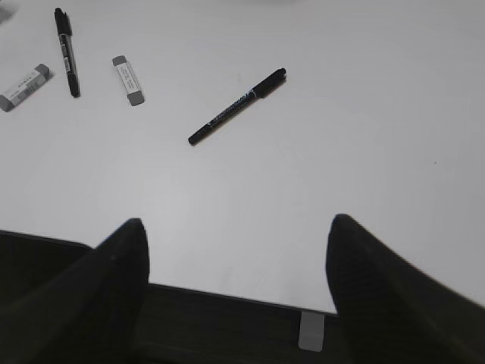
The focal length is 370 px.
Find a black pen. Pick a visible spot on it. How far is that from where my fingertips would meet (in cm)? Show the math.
Where the fingertips would meet: pixel (240, 246), depth ≈ 12.1 cm
Black pen: pixel (236, 105), depth ≈ 39.3 cm
Ahead = object depth - fingertip depth = 39.3 - 12.1 = 27.2 cm
Right of the fingertips ≈ -0.6 cm
Down from the fingertips ≈ -9.2 cm
Straight-line distance = √(ahead² + right² + down²) = √(27.2² + (-0.6)² + (-9.2)²) = 28.7 cm
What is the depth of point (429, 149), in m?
0.38
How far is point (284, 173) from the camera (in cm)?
36.5
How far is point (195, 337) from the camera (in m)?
0.93
